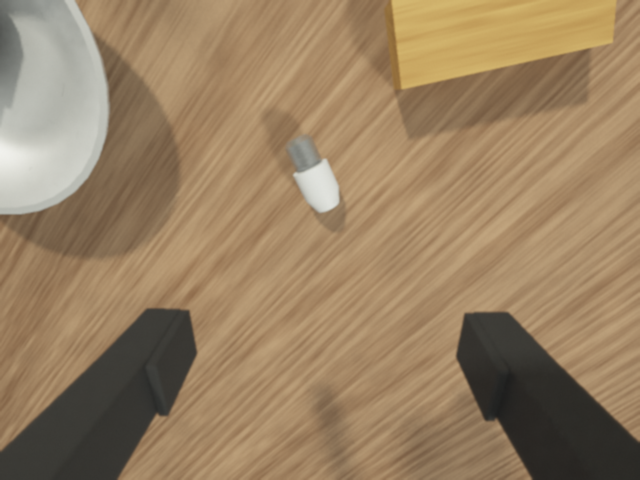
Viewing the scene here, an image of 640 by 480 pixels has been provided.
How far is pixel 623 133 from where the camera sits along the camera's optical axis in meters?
0.160

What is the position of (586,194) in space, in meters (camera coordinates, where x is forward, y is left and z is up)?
(0.171, -0.128, 0.022)

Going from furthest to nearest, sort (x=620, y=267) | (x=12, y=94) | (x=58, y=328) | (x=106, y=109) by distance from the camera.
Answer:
(x=58, y=328), (x=620, y=267), (x=12, y=94), (x=106, y=109)

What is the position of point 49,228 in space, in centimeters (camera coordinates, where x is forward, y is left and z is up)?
(18.6, 14.1, 0.6)

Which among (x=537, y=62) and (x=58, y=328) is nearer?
(x=537, y=62)

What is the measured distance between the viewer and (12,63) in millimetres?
152

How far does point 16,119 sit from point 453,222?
21.0cm

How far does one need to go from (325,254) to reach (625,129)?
5.83 inches

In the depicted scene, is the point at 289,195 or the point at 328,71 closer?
the point at 328,71

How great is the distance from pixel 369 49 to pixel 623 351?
21.8cm

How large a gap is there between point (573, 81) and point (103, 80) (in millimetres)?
189

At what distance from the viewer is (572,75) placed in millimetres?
152

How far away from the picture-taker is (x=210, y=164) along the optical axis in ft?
0.560

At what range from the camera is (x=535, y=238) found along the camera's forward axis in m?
0.180

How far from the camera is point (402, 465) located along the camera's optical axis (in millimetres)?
246

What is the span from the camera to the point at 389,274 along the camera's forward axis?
19.0 cm

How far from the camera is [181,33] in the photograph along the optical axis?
15.0cm
